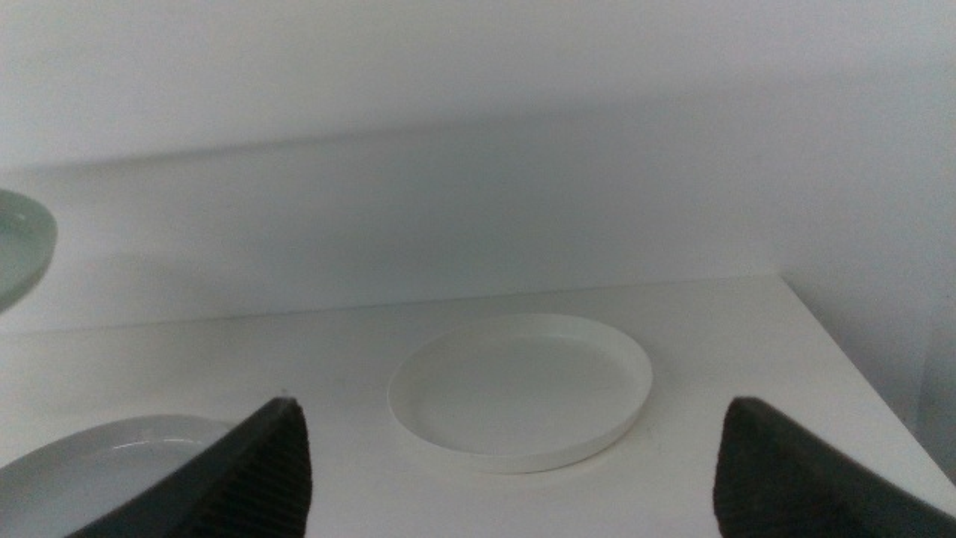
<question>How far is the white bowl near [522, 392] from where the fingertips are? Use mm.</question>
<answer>Approximately 364mm</answer>
